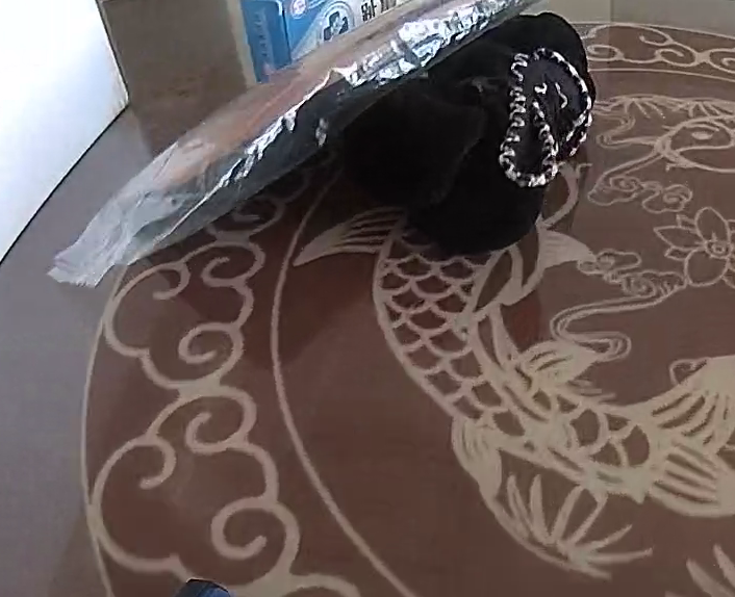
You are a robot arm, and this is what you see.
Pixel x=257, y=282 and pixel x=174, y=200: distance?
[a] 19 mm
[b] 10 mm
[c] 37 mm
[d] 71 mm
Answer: c
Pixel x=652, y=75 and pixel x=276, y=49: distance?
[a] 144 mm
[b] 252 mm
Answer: a
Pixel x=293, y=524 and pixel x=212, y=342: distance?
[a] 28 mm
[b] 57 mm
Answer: b
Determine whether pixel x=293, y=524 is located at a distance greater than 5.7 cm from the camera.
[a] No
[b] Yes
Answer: b
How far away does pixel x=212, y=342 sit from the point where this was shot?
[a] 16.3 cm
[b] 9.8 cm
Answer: a
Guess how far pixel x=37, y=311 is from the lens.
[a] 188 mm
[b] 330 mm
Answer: a
